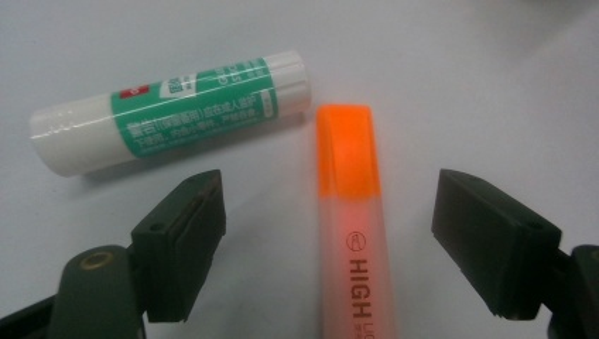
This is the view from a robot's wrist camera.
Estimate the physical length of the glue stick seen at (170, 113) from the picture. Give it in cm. 10.0 cm
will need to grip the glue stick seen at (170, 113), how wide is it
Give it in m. 0.024 m
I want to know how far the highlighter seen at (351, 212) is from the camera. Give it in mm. 115 mm
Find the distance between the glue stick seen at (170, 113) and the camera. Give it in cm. 11.0 cm
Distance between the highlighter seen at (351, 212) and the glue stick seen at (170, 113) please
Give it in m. 0.075 m
